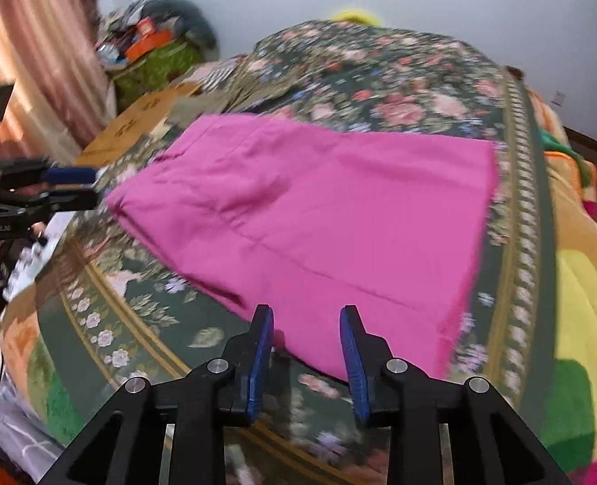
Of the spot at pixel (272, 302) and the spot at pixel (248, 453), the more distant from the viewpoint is the spot at pixel (272, 302).
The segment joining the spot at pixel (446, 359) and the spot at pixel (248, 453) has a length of 11.6 cm.
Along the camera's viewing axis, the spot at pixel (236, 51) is 140.4 cm out.
